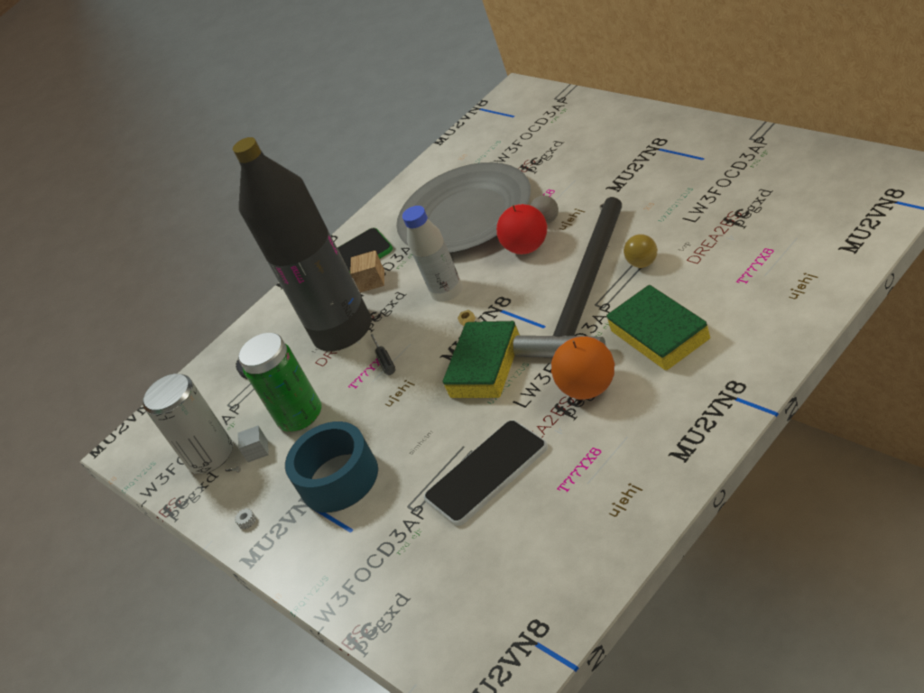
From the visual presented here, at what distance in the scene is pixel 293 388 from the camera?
1.44m

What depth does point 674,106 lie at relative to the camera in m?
1.74

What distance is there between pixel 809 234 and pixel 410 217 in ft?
1.63

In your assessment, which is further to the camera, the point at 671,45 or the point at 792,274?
the point at 671,45

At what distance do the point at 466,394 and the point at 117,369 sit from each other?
5.459ft

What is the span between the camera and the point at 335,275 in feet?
4.97

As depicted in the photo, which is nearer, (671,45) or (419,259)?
(419,259)

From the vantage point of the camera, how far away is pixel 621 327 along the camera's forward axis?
1396 millimetres

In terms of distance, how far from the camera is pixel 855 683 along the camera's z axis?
1716 millimetres

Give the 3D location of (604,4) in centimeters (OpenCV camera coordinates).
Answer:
(20.5, -49.2, 169.6)

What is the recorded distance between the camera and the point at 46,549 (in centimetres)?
248.0

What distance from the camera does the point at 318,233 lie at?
1.48 metres

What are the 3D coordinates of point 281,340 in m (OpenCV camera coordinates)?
(-0.219, -0.007, 1.426)

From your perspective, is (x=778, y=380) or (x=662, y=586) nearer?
(x=778, y=380)

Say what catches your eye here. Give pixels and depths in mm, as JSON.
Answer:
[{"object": "plate", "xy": [468, 202], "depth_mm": 1720}, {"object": "jar", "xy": [280, 382], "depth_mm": 1426}]

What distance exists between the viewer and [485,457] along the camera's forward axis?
1342 mm

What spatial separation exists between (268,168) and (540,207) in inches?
15.28

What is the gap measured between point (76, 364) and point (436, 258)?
168.9cm
